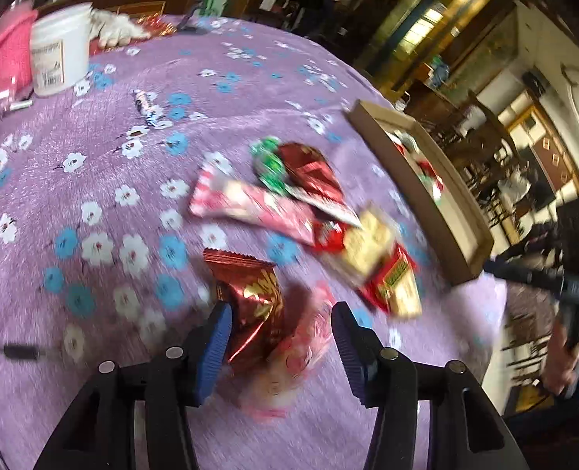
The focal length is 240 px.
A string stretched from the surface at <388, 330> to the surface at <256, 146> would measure 8.0 inches.
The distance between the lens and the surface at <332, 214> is 7.5 inches.
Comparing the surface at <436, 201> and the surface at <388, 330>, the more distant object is the surface at <436, 201>.
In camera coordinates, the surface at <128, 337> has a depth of 4.1 inches.
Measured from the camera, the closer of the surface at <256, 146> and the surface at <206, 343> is the surface at <206, 343>.
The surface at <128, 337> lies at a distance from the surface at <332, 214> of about 6.6 inches.
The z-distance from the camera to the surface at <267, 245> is 6.8 inches.
